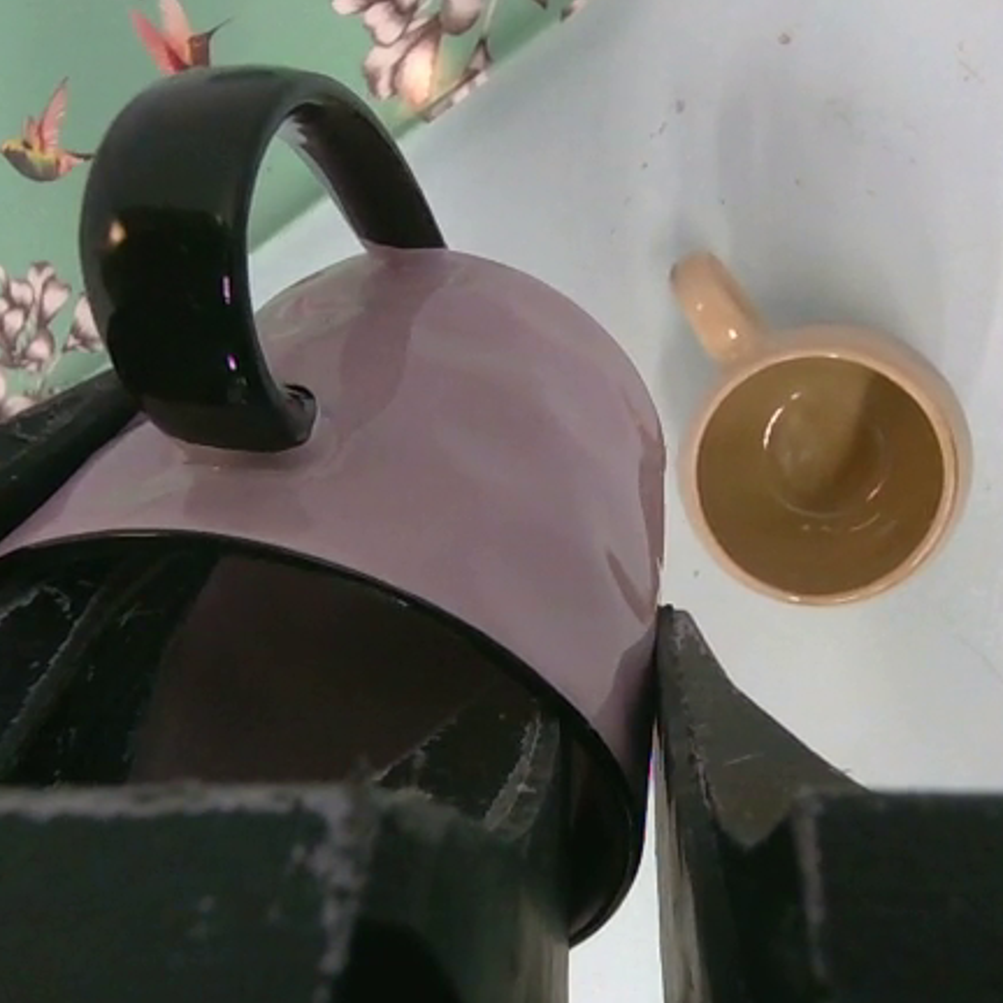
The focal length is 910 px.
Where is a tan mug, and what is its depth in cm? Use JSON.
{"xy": [830, 444], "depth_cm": 36.8}
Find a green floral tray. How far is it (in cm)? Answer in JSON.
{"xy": [3, 68], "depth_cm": 42.9}
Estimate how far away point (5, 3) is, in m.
0.42
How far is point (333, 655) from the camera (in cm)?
14.9
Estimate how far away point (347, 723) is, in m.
0.15
